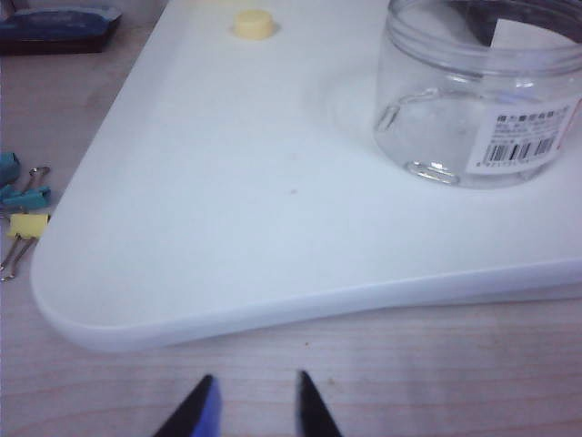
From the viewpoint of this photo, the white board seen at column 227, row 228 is 20 cm away.
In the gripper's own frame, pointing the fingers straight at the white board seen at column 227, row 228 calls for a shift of 3 cm left and 2 cm down.
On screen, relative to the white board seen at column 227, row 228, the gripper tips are lower.
